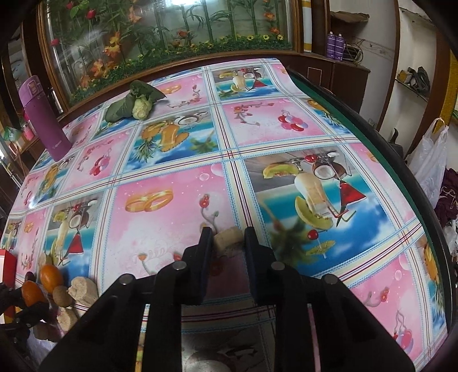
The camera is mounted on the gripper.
Suppose the purple flask at 337,58 is dragged straight away from the beige chunk at 229,239. Which way does it move in the camera's view, left or right?
=> Right.
If the camera image were flipped horizontally, on which side of the purple flask at 337,58 would the beige chunk at 229,239 appear, right or left?
=> Right.
Treating the image as a 2D array with row 0 at the bottom, is the beige chunk at 229,239 in a lower-numbered row than the purple flask at 337,58?
=> Yes.
